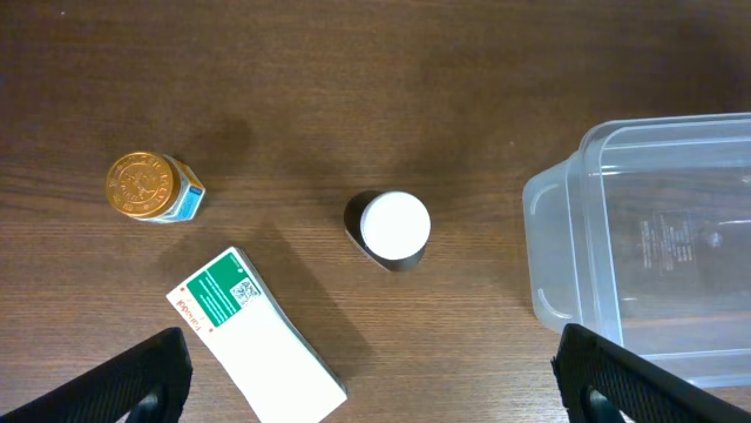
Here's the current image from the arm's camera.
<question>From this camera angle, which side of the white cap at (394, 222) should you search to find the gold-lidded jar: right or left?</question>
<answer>left</answer>
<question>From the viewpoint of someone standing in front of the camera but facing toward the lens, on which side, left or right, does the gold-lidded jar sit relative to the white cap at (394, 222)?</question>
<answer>right</answer>
